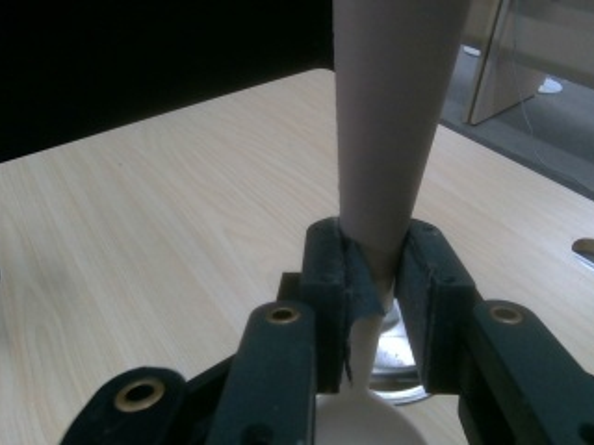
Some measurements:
Please determine how far apart point (30, 225) and point (140, 264) are.
a. 14.2 cm
b. 6.9 cm
Answer: a.
Say how far point (379, 99) is from point (82, 177).
a. 51.7 cm
b. 23.7 cm
Answer: a.
How far do you reckon point (255, 210) is from point (557, 206)?
a. 33.9 cm
b. 63.5 cm
Answer: a.
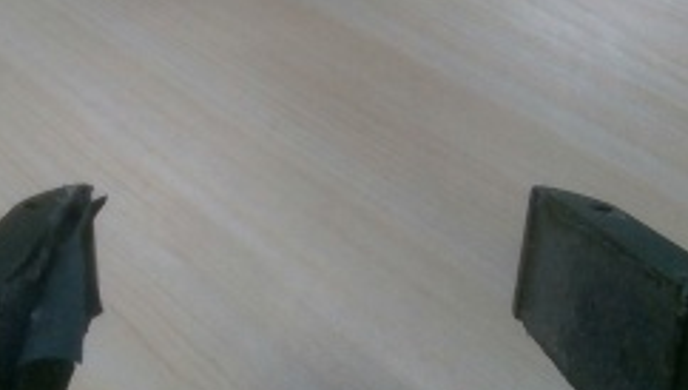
Please determine how far apart point (433, 263) and point (652, 138) are.
a. 3.6 cm
b. 7.7 cm
c. 16.6 cm
Answer: b.
Say how far point (362, 98) is from point (507, 149).
a. 6.4 cm
b. 4.3 cm
Answer: b.
How far do you reckon point (274, 18) is from point (453, 149)?
a. 7.4 cm
b. 3.8 cm
Answer: a.
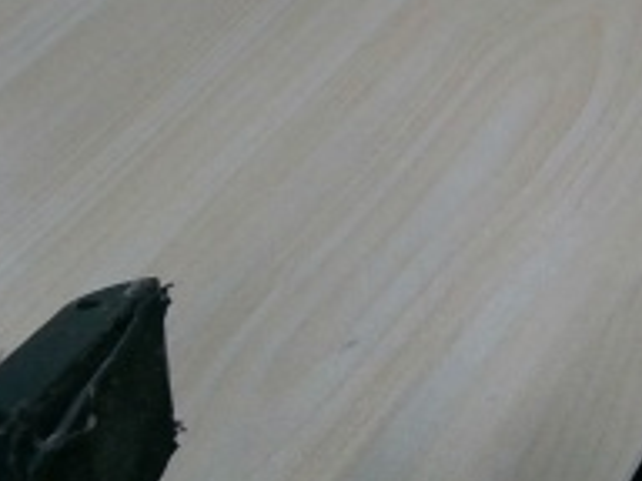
Please determine how far apart point (473, 222) and point (61, 339) are.
a. 2.5 cm
b. 10.1 cm
c. 4.0 cm
d. 6.4 cm
Answer: b.
Say how far point (225, 455) is from point (529, 118).
a. 10.3 cm
b. 15.0 cm
Answer: a.
How far do you reckon point (466, 101) is from point (188, 71)?
a. 18.8 cm
b. 12.0 cm
c. 7.6 cm
d. 29.7 cm
Answer: c.
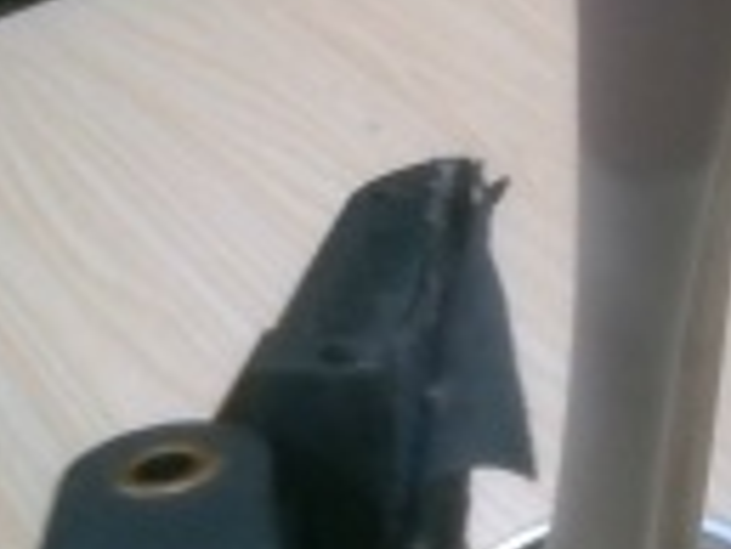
Please determine how far apart point (19, 523) and point (2, 206) are.
a. 15.6 cm
b. 8.5 cm
c. 4.7 cm
Answer: a.
Say how far point (93, 229) is from point (274, 415).
a. 18.8 cm
b. 71.3 cm
c. 29.3 cm
d. 45.7 cm
Answer: d.
How far do you reckon point (161, 166) is from point (184, 534)?
a. 13.6 cm
b. 25.8 cm
c. 48.8 cm
d. 92.4 cm
Answer: c.
